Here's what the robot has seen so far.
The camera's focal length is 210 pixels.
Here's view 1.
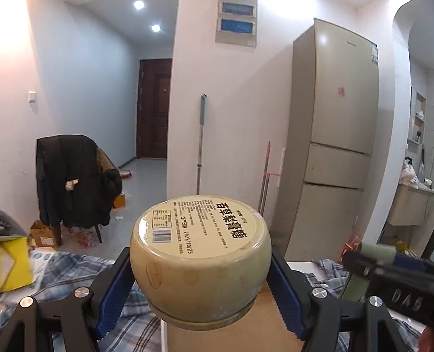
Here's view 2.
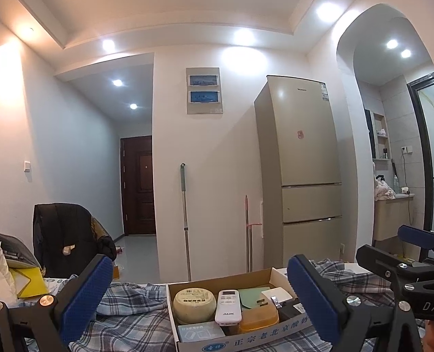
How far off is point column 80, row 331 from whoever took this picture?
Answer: 2.3 inches, roughly.
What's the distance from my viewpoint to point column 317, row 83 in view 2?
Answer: That's 57.0 inches.
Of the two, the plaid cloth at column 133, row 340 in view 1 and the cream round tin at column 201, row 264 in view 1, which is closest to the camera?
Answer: It looks like the cream round tin is nearer.
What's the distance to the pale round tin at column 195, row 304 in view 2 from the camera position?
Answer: Roughly 11.2 inches from the viewpoint.
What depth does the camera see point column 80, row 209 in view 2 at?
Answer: That's 50.2 inches.
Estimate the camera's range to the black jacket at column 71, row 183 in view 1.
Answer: Approximately 45.0 inches.
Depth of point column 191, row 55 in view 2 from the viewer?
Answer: I'd say 74.7 inches.
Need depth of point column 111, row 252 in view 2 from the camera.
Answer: It's about 50.8 inches away.
